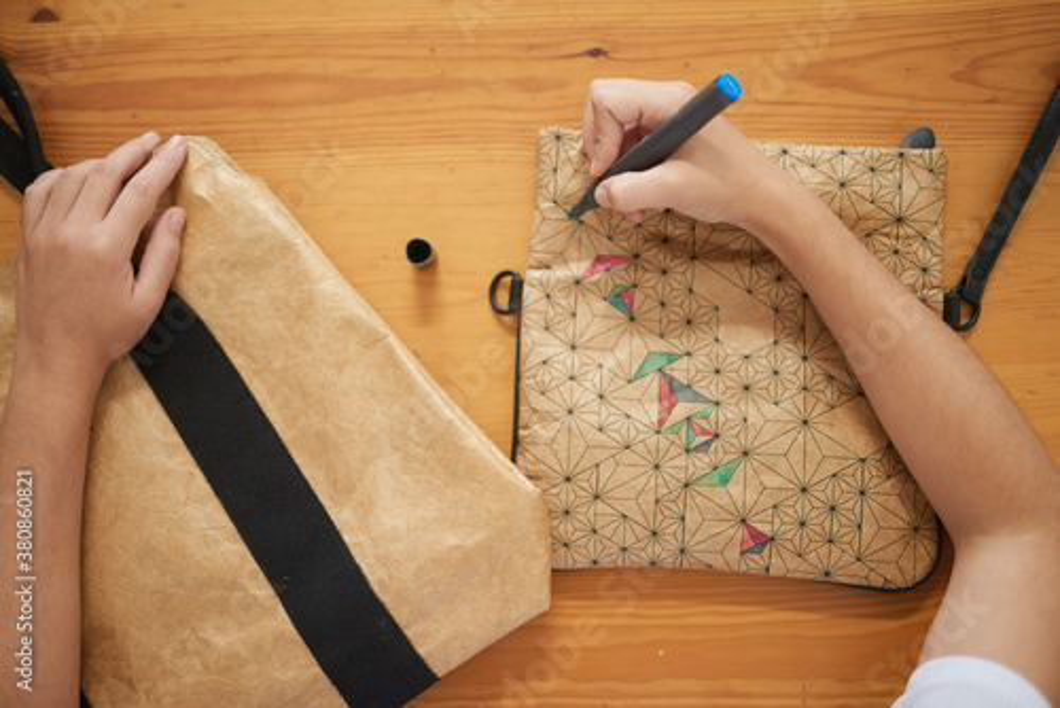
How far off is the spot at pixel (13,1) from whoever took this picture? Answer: It's roughly 0.562 m from the lens.
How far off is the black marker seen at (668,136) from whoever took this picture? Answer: It's roughly 0.425 m from the lens.
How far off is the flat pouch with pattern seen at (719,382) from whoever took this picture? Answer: It's roughly 0.498 m from the lens.
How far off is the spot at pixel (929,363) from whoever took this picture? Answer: It's roughly 0.445 m from the lens.
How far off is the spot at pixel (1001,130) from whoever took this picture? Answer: It's roughly 0.540 m from the lens.
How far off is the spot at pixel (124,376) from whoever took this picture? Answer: It's roughly 0.474 m from the lens.
